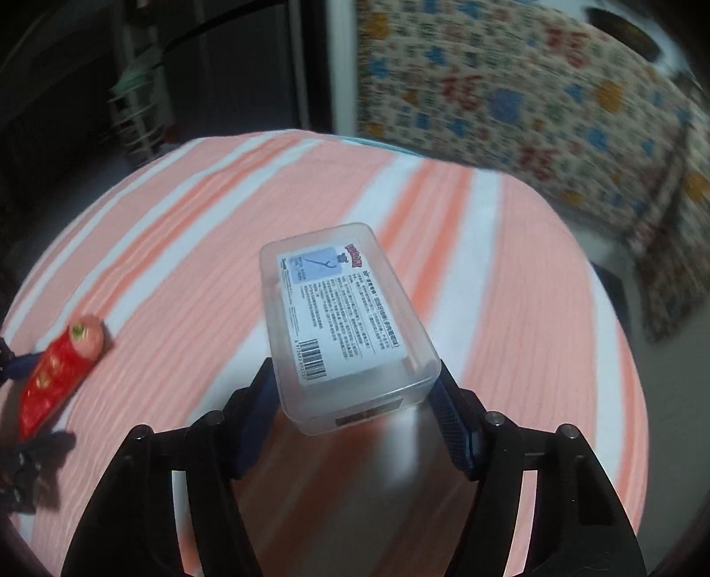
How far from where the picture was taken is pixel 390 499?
8.2cm

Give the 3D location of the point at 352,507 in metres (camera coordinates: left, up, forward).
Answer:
(0.000, -0.081, 0.081)

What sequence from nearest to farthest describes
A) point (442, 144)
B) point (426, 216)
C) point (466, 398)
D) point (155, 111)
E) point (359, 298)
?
1. point (466, 398)
2. point (359, 298)
3. point (426, 216)
4. point (442, 144)
5. point (155, 111)

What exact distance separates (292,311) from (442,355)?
7.0 cm

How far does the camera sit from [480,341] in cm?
12.2

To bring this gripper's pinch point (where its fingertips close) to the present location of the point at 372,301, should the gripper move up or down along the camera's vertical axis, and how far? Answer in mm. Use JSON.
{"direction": "up", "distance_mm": 33}

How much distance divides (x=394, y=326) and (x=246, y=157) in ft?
0.867

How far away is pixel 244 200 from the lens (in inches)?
8.02

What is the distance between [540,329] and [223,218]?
227 mm

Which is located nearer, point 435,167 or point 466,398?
point 466,398

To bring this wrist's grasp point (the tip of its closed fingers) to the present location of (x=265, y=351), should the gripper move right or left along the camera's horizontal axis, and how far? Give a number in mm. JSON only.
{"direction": "left", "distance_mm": 42}

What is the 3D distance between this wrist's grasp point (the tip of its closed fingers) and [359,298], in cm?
4.0

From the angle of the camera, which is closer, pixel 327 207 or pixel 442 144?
pixel 327 207

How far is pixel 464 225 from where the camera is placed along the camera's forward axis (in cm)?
17.5

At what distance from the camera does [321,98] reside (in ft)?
2.421

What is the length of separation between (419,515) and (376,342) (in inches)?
2.84

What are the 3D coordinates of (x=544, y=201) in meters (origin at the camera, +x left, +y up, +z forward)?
(-0.179, 0.085, 0.198)

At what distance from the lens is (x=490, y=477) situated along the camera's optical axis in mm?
50

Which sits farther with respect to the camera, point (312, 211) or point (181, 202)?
point (181, 202)

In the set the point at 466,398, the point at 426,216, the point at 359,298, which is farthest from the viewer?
the point at 426,216

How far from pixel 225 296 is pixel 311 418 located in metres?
0.093

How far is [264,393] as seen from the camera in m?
0.089

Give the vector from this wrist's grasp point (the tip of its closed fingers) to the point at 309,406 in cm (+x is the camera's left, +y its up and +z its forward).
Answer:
(1.5, -0.1, -4.4)

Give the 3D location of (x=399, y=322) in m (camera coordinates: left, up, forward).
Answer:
(-0.018, -0.011, 0.102)

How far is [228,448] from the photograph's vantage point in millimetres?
65

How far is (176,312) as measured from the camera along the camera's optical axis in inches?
5.43

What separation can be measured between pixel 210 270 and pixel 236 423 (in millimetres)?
115
